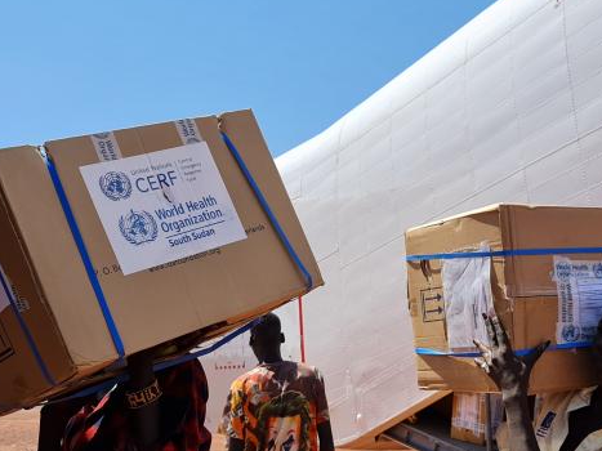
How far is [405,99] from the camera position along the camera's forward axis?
8.85 m

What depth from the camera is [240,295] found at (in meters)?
2.22

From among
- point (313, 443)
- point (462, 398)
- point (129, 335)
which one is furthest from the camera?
point (462, 398)

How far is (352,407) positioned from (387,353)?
2.15ft

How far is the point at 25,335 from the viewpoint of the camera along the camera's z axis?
2.06 metres

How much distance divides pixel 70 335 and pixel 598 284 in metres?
1.53

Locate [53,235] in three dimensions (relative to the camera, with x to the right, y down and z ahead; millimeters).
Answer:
(-579, 25, 2051)

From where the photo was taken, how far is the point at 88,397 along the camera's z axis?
2.53 meters

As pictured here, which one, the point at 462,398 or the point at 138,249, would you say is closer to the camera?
the point at 138,249

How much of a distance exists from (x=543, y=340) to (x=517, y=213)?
0.39 m

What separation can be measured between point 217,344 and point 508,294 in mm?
849

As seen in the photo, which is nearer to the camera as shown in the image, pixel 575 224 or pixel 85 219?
pixel 85 219

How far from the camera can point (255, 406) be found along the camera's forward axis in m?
4.45

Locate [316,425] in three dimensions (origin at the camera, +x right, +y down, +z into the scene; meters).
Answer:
(0.08, 1.08, 4.56)

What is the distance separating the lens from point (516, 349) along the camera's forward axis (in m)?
2.33

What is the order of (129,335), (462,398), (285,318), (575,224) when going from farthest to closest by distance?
(285,318), (462,398), (575,224), (129,335)

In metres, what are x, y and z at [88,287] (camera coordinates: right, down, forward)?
(-0.50, 0.15, 2.04)

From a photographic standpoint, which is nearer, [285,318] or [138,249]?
[138,249]

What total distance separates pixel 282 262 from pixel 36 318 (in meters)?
0.64

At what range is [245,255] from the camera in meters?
2.26

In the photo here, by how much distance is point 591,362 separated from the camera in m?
2.38

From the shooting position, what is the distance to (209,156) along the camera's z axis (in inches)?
90.7

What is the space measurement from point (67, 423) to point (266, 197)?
89 centimetres
